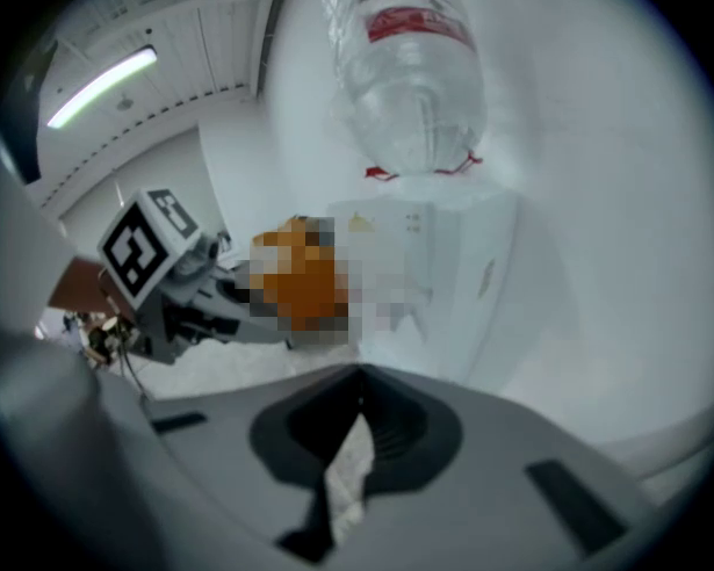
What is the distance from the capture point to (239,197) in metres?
2.37

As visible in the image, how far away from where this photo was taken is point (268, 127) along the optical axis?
2013 millimetres

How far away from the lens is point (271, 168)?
235.1cm

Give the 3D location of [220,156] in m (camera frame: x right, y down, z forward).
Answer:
(-2.168, -1.997, 1.937)

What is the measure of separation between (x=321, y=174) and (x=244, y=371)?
1458 mm

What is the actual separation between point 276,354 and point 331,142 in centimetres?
137.5

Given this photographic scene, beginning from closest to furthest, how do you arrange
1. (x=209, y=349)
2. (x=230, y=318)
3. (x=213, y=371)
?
(x=230, y=318) → (x=213, y=371) → (x=209, y=349)

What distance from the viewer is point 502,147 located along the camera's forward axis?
21.7 centimetres

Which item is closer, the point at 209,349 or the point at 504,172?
the point at 504,172

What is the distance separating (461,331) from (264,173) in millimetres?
3270

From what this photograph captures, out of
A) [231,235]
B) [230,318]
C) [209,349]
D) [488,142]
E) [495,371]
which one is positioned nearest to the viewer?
[230,318]

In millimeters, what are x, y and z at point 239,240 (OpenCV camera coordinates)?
(-2048, -762, 2683)

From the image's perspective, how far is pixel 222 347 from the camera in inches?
48.64

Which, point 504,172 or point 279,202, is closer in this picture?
point 504,172

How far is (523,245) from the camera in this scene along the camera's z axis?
0.919 ft

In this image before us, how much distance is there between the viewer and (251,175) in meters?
2.28

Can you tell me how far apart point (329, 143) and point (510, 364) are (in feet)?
4.29

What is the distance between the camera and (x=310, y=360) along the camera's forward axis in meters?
1.03

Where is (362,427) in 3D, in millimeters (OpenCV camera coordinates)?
(22, 626, 654)

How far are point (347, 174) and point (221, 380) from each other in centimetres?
152.2

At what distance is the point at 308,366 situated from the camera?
999 millimetres

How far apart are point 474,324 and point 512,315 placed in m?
0.16

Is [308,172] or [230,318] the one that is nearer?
[230,318]
